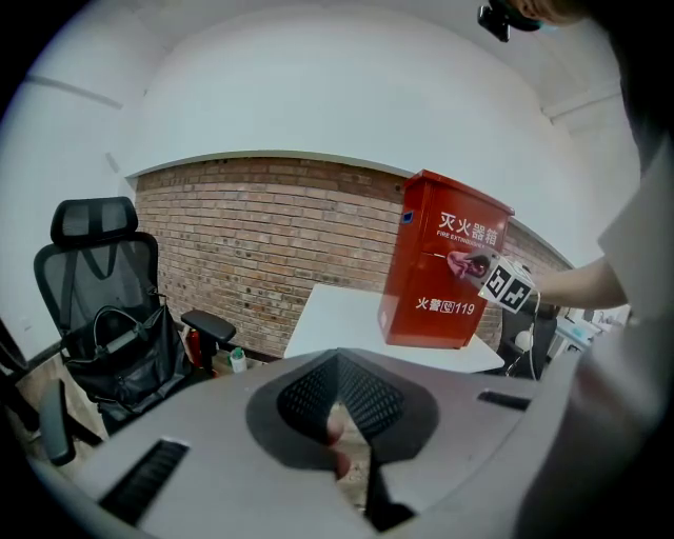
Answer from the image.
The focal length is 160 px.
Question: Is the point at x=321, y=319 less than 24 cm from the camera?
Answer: no

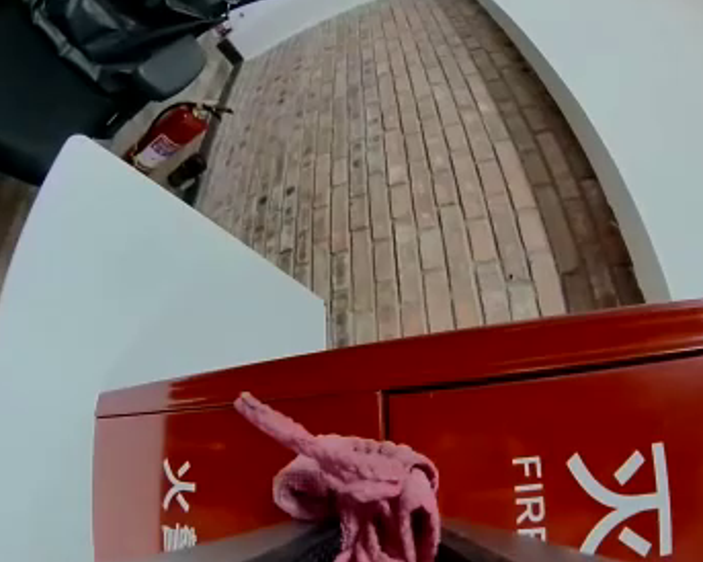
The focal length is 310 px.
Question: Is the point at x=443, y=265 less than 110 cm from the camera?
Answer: yes

